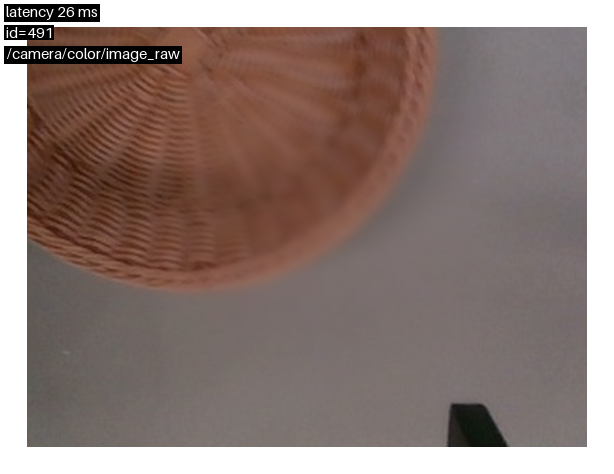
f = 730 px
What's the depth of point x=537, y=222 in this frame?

Roughly 50.5 cm from the viewpoint.

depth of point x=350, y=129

It's roughly 45.3 cm from the lens.

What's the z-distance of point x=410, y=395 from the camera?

It's roughly 56.0 cm from the lens.

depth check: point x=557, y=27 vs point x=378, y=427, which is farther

Point x=378, y=427 is more distant.

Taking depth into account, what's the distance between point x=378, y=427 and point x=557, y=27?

roughly 32.0 cm

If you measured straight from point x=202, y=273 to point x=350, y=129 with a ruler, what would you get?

Roughly 12.9 cm in a straight line.

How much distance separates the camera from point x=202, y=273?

It's roughly 45.5 cm from the lens.

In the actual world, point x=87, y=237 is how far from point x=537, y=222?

They're about 30.1 cm apart.

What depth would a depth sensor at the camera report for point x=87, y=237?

It's about 45.5 cm away.

